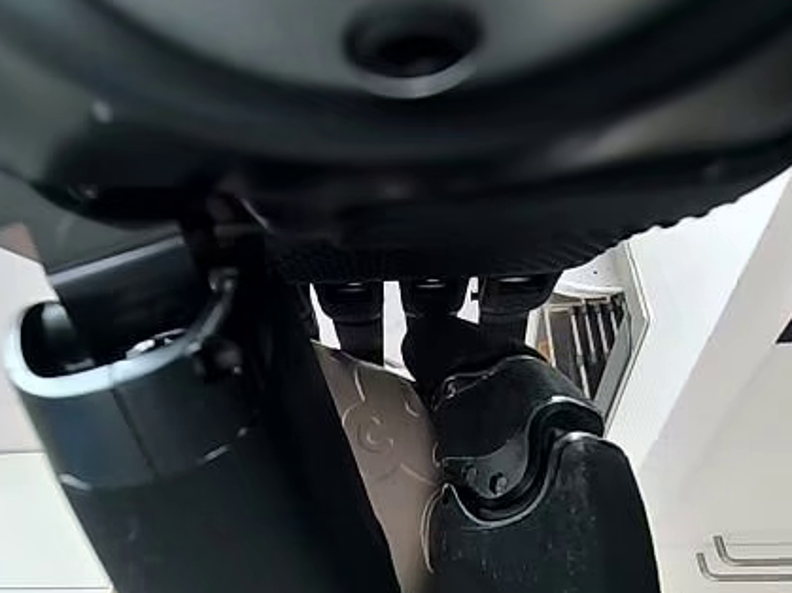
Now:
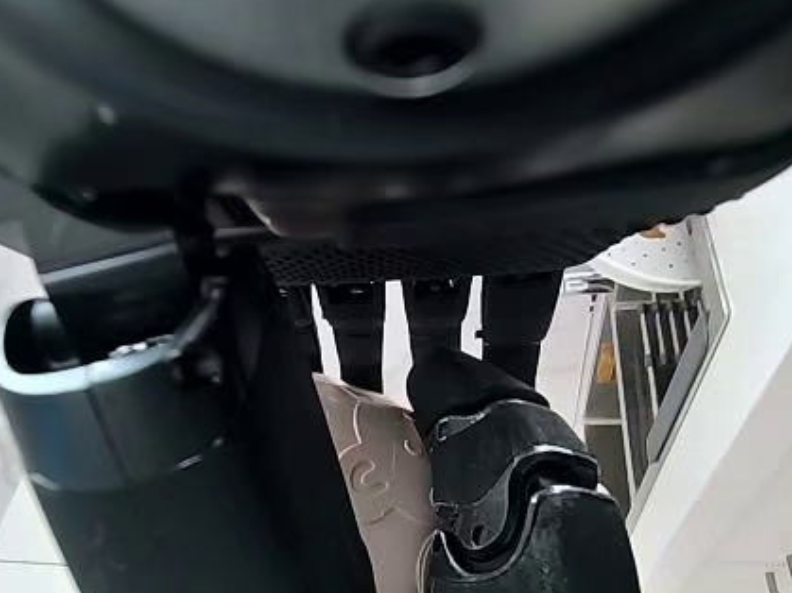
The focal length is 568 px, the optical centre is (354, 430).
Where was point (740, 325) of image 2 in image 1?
[658, 328]
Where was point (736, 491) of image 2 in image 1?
[664, 482]
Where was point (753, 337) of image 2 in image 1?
[671, 339]
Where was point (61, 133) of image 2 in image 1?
on the gripper
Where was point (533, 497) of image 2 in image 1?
moved
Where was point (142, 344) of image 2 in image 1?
moved
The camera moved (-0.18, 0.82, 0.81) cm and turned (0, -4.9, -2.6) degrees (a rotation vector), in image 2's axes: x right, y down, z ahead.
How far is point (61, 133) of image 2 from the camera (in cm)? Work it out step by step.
Match in image 1: it moves with the camera, so can't triangulate
Estimated depth ≈ 4.7 cm
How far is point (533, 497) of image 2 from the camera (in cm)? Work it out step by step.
Match in image 1: it moved, so can't triangulate
Estimated depth ≈ 7.1 cm
